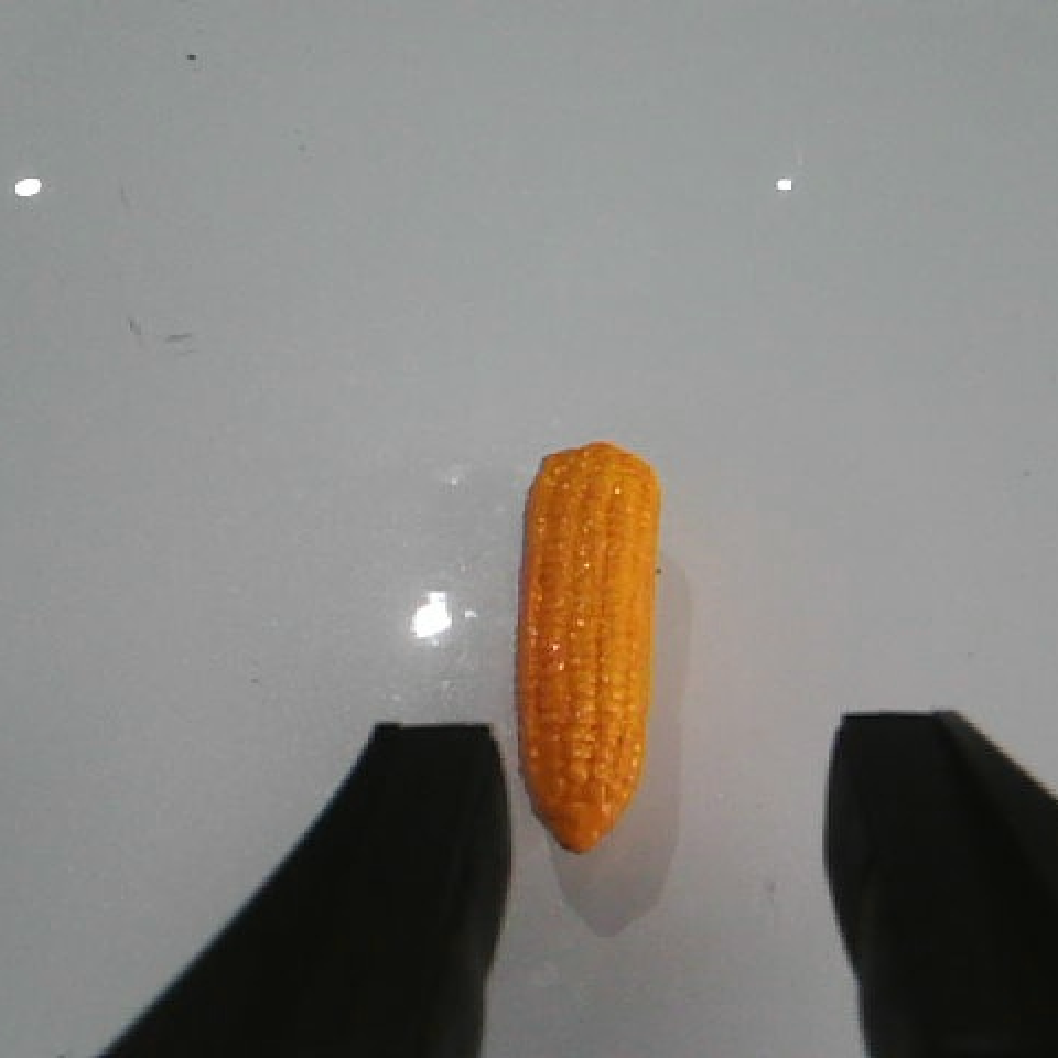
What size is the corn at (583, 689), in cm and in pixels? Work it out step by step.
Real size ≈ 13.3 cm
Endpoints: (576, 849), (594, 444)
Size in pixels = sqrt((594 - 576)^2 + (849 - 444)^2) = 405 px
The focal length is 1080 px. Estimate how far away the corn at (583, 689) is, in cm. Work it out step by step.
Depth = focal length * real size / size in pixels = 1080 * 13.3 / 405 = 35.5 cm
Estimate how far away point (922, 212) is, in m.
0.51
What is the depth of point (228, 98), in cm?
56.8
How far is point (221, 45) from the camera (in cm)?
59.9
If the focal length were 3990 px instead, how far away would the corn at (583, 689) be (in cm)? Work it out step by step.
Depth = focal length * real size / size in pixels = 3990 * 13.3 / 405 = 131.0 cm
